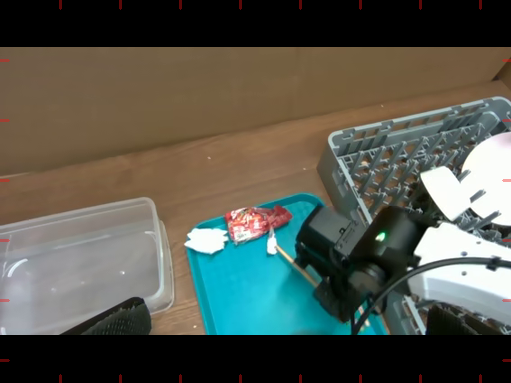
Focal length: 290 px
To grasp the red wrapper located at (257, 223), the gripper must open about 6.0 centimetres.
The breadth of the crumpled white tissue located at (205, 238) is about 4.8 centimetres.
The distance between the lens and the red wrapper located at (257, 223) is 60.1 centimetres.
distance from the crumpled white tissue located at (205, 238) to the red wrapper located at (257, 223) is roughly 10.6 centimetres
